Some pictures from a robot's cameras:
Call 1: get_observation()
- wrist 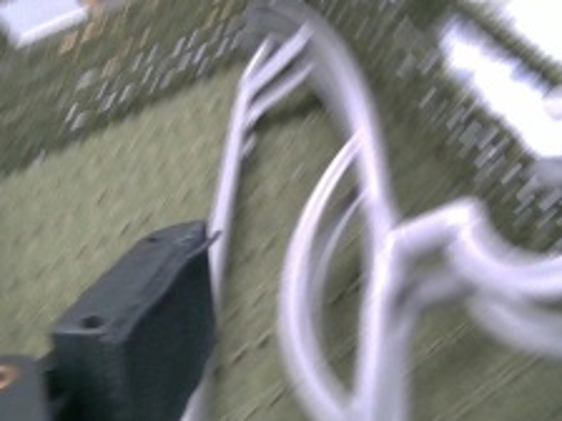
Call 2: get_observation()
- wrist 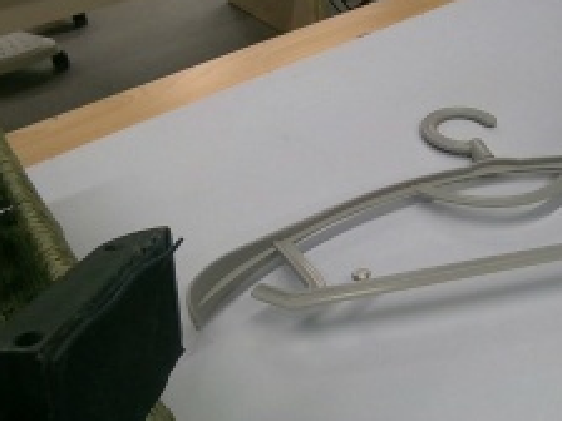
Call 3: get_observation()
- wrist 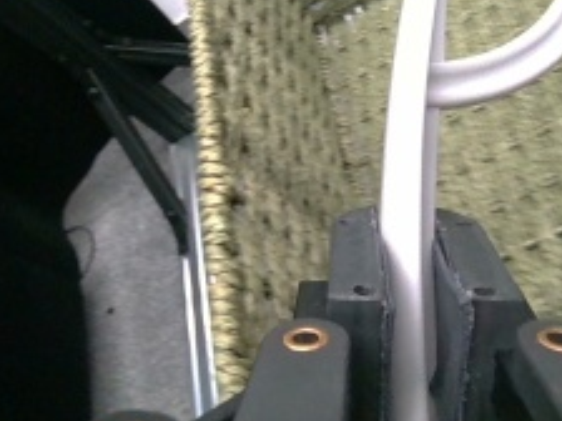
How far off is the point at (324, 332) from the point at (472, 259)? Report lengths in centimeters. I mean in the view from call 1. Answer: 11.6
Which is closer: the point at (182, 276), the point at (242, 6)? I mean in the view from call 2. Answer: point at (182, 276)
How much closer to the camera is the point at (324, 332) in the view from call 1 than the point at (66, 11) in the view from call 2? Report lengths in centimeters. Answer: 116.3
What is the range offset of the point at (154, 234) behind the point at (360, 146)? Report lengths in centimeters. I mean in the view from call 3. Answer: 92.1
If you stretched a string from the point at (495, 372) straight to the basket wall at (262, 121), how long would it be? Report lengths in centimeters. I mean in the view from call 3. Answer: 13.5
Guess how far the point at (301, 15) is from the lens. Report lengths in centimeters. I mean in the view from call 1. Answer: 29.7
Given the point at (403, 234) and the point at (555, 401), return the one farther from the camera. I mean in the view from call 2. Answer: point at (403, 234)
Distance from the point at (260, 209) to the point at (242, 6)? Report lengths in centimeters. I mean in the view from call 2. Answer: 197.1
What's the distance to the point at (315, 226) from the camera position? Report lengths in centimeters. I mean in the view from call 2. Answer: 34.9
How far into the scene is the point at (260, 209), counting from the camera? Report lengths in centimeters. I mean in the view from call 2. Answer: 37.2
